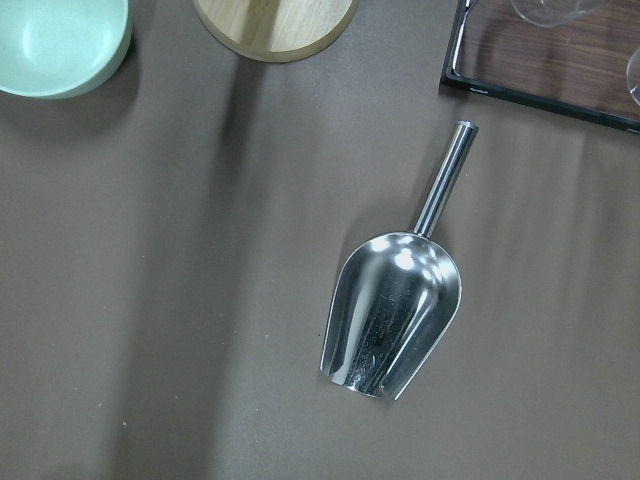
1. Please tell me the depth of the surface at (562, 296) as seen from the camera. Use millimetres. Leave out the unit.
411
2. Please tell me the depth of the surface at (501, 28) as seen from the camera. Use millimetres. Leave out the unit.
403
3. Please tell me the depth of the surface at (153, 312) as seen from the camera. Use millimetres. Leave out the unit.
396
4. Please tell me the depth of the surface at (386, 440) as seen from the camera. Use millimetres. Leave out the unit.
404
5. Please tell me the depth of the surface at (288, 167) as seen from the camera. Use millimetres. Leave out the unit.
402
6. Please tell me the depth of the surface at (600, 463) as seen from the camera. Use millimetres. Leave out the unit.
412
